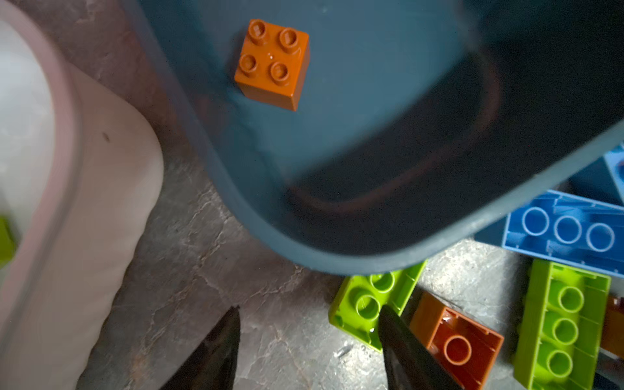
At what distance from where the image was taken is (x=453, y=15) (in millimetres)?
128

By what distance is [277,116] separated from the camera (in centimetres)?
12.9

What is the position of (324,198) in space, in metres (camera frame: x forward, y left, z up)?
(0.126, -0.008, -0.002)

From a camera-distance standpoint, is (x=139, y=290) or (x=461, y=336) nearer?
(x=461, y=336)

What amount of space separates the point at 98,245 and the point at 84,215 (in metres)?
0.021

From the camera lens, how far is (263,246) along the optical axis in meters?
0.131

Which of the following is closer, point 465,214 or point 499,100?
point 465,214

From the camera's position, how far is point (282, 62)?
0.358 feet

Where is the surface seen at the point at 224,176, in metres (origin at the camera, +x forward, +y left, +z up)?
(0.066, 0.026, 0.005)

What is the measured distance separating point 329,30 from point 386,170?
0.280 feet

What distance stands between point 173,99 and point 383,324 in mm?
107

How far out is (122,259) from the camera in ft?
0.381

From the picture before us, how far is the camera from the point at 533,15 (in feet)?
0.337

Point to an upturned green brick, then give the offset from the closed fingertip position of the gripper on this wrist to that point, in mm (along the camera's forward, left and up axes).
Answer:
(370, 301), offset (27, -35, -4)

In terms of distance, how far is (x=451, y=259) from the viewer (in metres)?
0.130

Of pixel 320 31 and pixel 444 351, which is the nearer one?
pixel 444 351

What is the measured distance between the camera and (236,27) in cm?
13.1

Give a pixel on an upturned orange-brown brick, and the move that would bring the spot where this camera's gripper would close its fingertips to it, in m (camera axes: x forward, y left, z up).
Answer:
(455, 341), offset (0.018, -0.075, -0.019)

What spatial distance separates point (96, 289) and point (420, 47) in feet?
0.690
